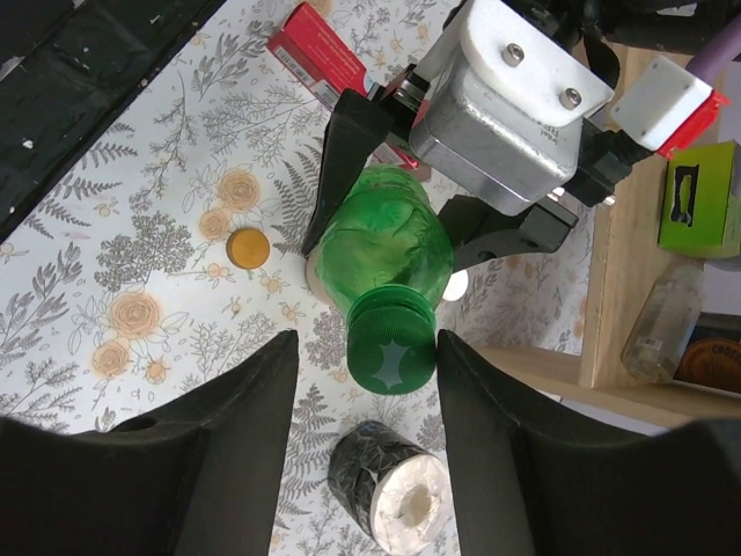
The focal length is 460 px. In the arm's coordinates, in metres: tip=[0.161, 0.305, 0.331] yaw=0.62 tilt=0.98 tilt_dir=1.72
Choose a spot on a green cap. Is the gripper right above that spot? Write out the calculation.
Green cap: at (391, 319)
Spot straight below the gripper: (366, 341)
Gap right in the image ≈ 0.004 m
Gap up in the image ≈ 0.007 m
Image right, in the arm's axes = (cos(yaw), sin(yaw)) = (cos(0.62), sin(0.62)) = (0.814, 0.581)
Image up, in the arm's axes = (-sin(yaw), cos(yaw)) = (-0.581, 0.814)
Move = gap right × image right + gap up × image up = 0.004 × (0.814, 0.581) + 0.007 × (-0.581, 0.814) = (-0.001, 0.008) m
Goal = tip + move = (0.161, 0.305) + (-0.001, 0.008) = (0.160, 0.313) m
Length of the move = √((-0.001)² + 0.008²) = 0.008 m
Lined up (within 0.02 m)? 0.008 < 0.02, so yes
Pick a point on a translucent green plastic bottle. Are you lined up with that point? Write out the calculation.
Translucent green plastic bottle: at (384, 251)
Spot straight below the gripper: (366, 341)
Gap right in the image ≈ 0.025 m
Gap up in the image ≈ 0.030 m
Image right, in the arm's axes = (cos(yaw), sin(yaw)) = (cos(0.62), sin(0.62)) = (0.814, 0.581)
Image up, in the arm's axes = (-sin(yaw), cos(yaw)) = (-0.581, 0.814)
Move = gap right × image right + gap up × image up = 0.025 × (0.814, 0.581) + 0.030 × (-0.581, 0.814) = (0.003, 0.039) m
Goal = tip + move = (0.161, 0.305) + (0.003, 0.039) = (0.164, 0.344) m
Length of the move = √(0.003² + 0.039²) = 0.039 m
Lined up (within 0.02 m)? 0.039 ≥ 0.02, so no
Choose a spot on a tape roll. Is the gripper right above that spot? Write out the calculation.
Tape roll: at (389, 483)
Spot straight below the gripper: (366, 341)
Gap right in the image ≈ 0.167 m
Gap up in the image ≈ -0.182 m
Image right, in the arm's axes = (cos(yaw), sin(yaw)) = (cos(0.62), sin(0.62)) = (0.814, 0.581)
Image up, in the arm's axes = (-sin(yaw), cos(yaw)) = (-0.581, 0.814)
Move = gap right × image right + gap up × image up = 0.167 × (0.814, 0.581) + (-0.182) × (-0.581, 0.814) = (0.242, -0.051) m
Goal = tip + move = (0.161, 0.305) + (0.242, -0.051) = (0.403, 0.254) m
Length of the move = √(0.242² + (-0.051)²) = 0.247 m
Lined up (within 0.02 m)? 0.247 ≥ 0.02, so no
